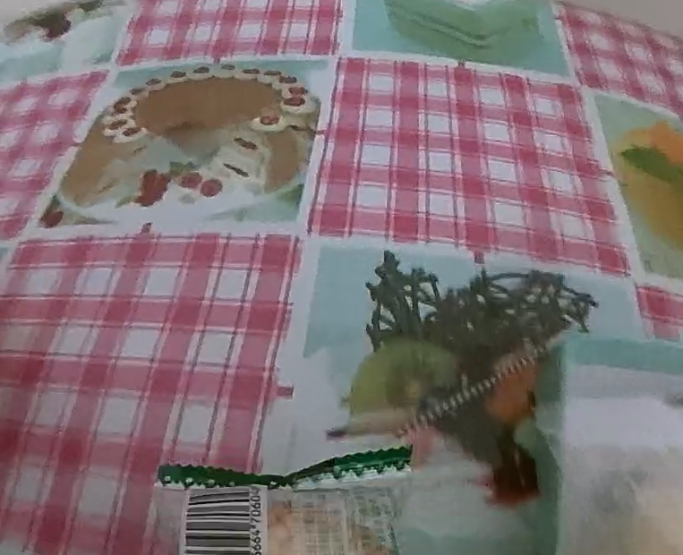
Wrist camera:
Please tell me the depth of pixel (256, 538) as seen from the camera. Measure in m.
Roughly 0.099 m.
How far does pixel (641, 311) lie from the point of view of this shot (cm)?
Roughly 17.8 cm.
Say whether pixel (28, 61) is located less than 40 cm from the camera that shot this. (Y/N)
Y.
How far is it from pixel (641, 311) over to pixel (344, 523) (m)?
Roughly 0.136 m.
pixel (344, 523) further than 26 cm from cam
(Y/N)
N.
